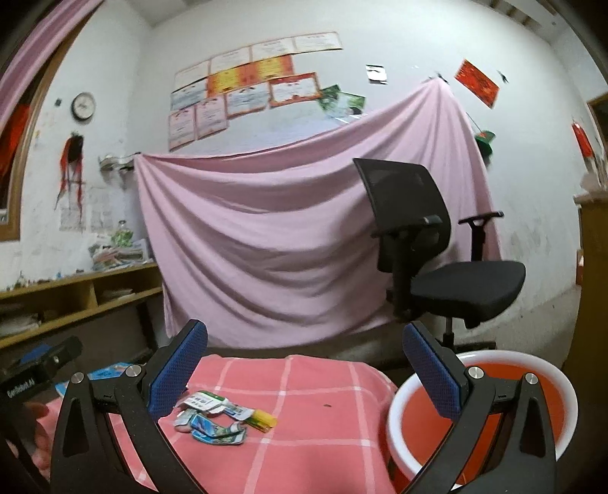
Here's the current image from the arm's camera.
Camera-to-pixel (x=422, y=80) range?
Answer: 0.959 meters.
Pixel (x=337, y=211) and pixel (x=391, y=166): which of them is farther from the lens?
Answer: Pixel (x=337, y=211) sits farther back.
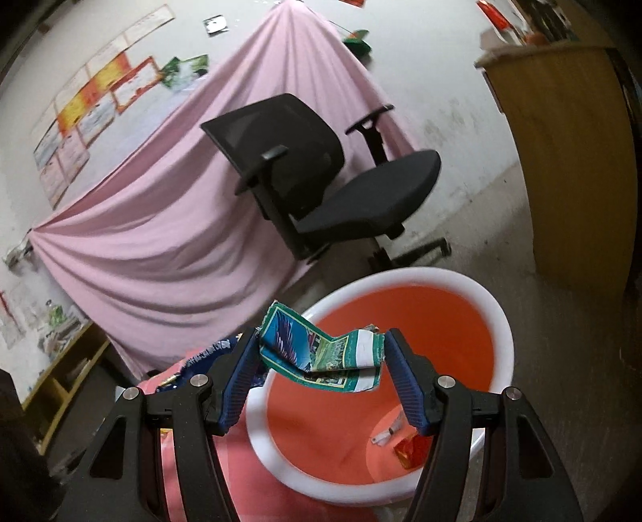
Camera-to-pixel (x=308, y=117) range?
Answer: 0.852 meters.
Pixel (x=467, y=327) and pixel (x=198, y=223): which of them is farther from the lens?
Answer: Pixel (x=198, y=223) sits farther back.
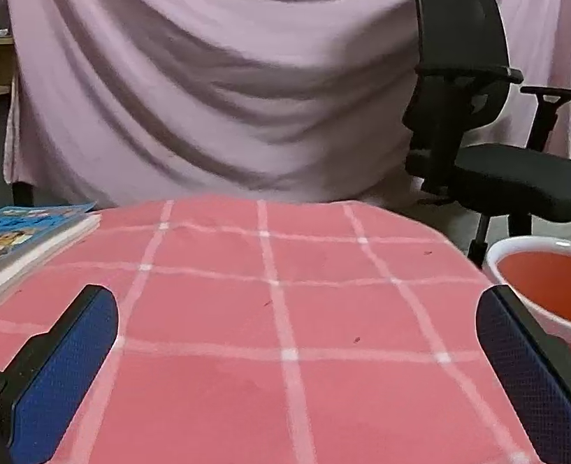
Camera-to-pixel (x=144, y=280) range?
Answer: 0.320 meters.
Pixel (x=312, y=108) and pixel (x=266, y=247): which of them is farther from the lens?
Answer: Pixel (x=312, y=108) sits farther back.
